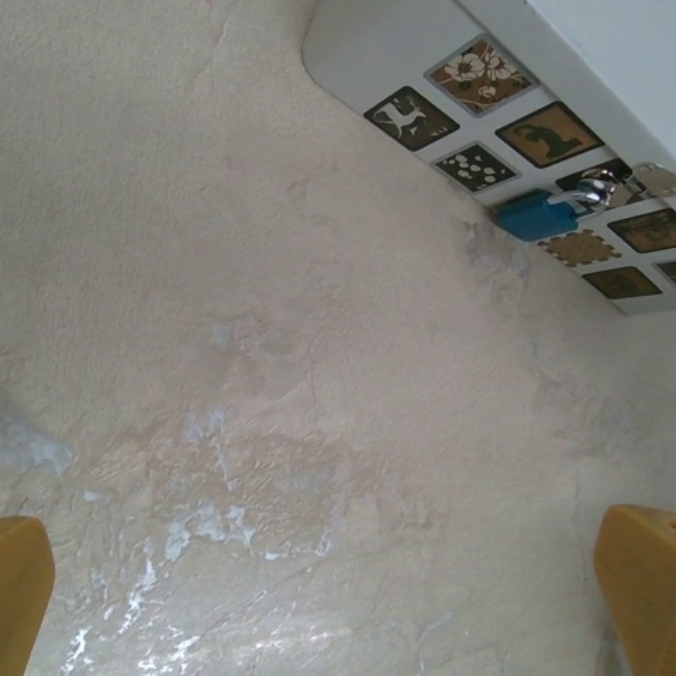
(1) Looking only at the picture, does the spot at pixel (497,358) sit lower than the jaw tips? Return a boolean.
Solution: false
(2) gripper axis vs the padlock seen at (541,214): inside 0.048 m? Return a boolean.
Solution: false
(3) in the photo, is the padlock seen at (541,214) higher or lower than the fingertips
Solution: higher
